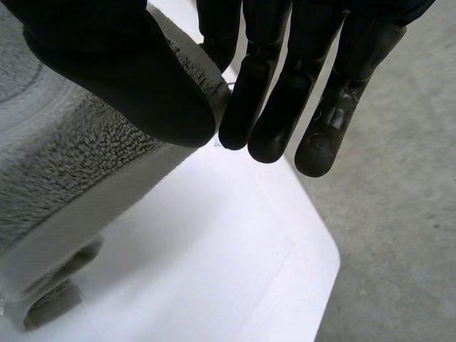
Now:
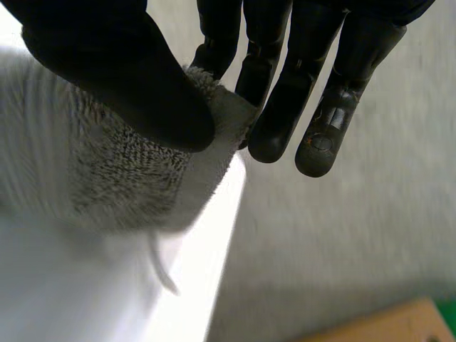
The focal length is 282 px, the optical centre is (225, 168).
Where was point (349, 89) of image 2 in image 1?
on the gripper
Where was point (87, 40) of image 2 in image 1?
on the gripper
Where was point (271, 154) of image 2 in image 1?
on the gripper
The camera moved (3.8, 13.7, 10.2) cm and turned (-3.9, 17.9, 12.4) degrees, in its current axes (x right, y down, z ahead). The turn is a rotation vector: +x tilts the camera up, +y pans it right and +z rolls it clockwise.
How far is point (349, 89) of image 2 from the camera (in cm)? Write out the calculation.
Same point in image 1: it moves with the camera, so can't triangulate
Depth: about 11.5 cm
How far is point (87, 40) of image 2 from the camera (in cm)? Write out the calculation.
Same point in image 1: it moves with the camera, so can't triangulate
Depth: about 5.8 cm
